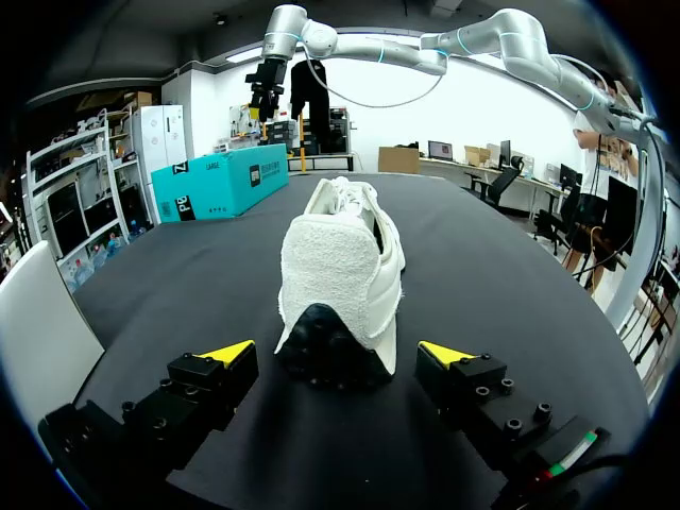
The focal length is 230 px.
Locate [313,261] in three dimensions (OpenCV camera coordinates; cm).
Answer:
(-1.0, 0.1, 9.2)

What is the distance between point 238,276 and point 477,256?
1.127 ft

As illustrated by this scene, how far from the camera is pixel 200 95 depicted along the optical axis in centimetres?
230.0

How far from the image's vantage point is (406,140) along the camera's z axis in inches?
107.00

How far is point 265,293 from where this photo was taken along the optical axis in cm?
23.7

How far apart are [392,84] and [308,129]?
1393mm

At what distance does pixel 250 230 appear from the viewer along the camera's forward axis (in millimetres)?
400

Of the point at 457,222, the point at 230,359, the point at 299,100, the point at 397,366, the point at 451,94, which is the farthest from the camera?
the point at 451,94

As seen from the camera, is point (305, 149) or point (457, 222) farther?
point (305, 149)

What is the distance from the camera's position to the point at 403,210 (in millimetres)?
479

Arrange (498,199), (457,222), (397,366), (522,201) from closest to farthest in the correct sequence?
(397,366) < (457,222) < (498,199) < (522,201)

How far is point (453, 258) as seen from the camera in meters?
0.293

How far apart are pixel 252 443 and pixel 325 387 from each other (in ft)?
0.223

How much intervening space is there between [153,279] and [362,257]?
33.8 cm

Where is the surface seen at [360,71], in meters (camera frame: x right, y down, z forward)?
(0.315, -2.643, 2.307)

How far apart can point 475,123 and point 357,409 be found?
371.4 cm

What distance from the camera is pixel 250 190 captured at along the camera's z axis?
1.720ft

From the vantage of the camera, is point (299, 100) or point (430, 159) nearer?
point (299, 100)

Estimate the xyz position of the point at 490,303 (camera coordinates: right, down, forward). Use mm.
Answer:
(171, 48, 208)

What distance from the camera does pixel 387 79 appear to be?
2.317 metres

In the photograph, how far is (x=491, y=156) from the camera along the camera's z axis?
245.9 centimetres

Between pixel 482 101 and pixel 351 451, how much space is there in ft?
12.858

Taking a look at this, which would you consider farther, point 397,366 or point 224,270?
point 224,270
